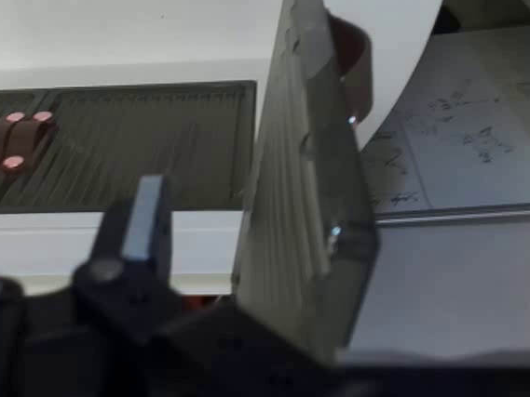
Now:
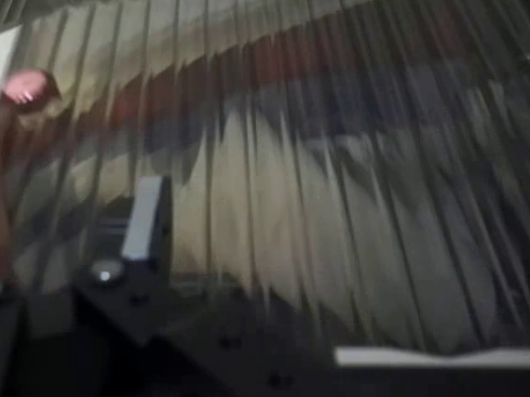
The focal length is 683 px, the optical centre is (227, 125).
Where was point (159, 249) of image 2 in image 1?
on the gripper
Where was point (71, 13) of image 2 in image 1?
out of view
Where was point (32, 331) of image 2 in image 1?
on the gripper
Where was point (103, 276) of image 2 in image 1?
on the gripper
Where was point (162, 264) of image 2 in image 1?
on the gripper
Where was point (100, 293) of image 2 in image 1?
on the gripper
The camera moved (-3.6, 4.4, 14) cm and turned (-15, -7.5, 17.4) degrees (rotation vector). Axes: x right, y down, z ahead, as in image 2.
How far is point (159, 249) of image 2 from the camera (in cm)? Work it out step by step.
In image 1: it moves with the camera, so can't triangulate
Depth by eye ≈ 12.9 cm
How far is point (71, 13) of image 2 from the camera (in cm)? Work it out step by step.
In image 1: out of view, so can't triangulate
Depth by eye ≈ 35.7 cm
